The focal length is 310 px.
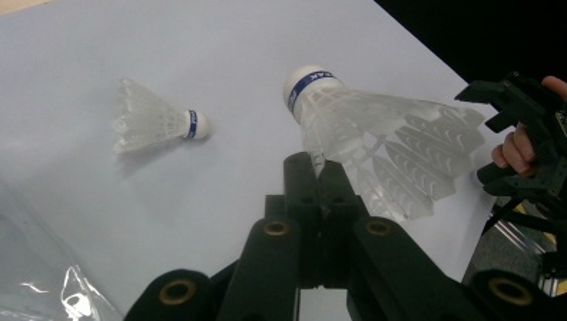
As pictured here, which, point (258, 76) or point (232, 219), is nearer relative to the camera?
point (232, 219)

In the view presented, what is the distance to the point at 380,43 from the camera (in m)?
0.455

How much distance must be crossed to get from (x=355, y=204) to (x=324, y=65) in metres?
0.349

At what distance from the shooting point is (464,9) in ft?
1.910

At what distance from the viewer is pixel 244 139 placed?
1.036 ft

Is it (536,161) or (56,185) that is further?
(536,161)

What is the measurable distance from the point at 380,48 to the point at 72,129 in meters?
0.397

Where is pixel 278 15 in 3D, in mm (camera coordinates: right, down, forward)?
(-7, -192, 408)

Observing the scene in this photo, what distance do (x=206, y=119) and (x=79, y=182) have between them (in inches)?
4.58

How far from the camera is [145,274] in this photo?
23.8 centimetres

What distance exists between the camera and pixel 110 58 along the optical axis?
30.1 cm

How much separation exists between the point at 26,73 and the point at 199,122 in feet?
0.513

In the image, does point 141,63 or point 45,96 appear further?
point 141,63

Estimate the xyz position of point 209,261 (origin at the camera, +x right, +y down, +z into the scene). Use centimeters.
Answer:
(-6.1, 8.4, 25.8)

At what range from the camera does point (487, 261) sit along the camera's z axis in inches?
50.88

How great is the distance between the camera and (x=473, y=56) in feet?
1.964

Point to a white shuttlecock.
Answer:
(377, 141)

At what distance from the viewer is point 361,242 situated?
0.217ft
